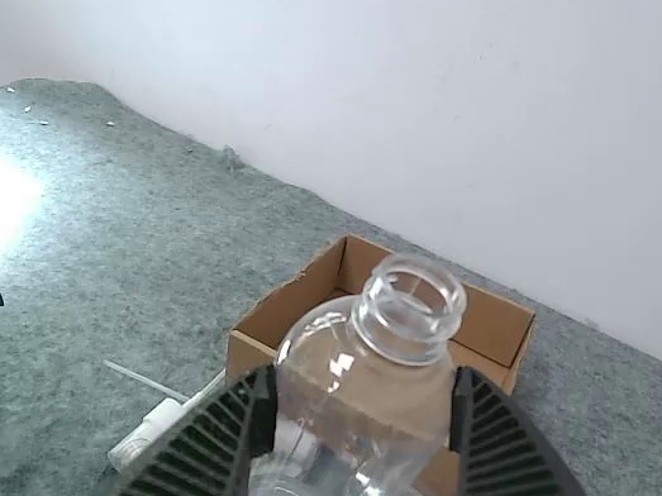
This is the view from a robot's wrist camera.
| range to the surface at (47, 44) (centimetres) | 72.4 |
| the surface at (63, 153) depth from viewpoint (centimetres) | 54.4 |
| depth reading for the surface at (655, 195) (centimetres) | 42.2 |
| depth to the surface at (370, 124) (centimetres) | 52.7 |
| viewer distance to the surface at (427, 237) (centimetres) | 54.2 |
